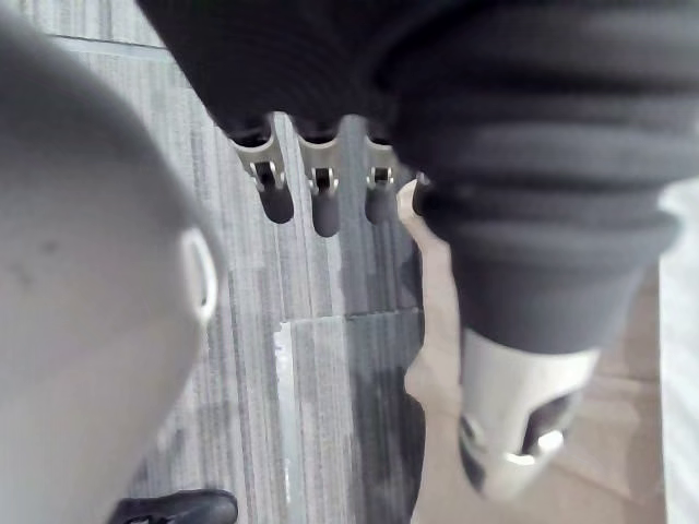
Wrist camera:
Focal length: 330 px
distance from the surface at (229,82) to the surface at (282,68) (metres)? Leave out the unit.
0.016

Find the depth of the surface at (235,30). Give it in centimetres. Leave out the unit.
6.3

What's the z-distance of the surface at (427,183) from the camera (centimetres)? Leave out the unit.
6.5

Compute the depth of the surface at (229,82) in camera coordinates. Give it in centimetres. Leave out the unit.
7.8

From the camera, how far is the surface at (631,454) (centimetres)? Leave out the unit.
24.6

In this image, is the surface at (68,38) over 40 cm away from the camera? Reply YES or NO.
YES

